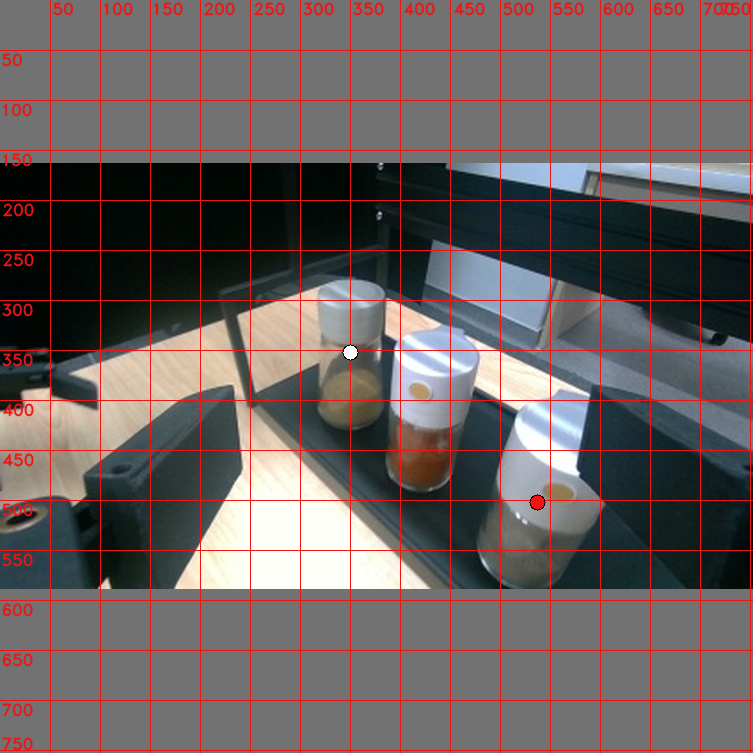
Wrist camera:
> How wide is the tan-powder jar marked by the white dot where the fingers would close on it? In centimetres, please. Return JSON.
{"value_cm": 5.8}
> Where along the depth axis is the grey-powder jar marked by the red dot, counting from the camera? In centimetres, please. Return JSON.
{"value_cm": 21.4}
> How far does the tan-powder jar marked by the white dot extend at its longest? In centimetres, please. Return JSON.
{"value_cm": 14.6}
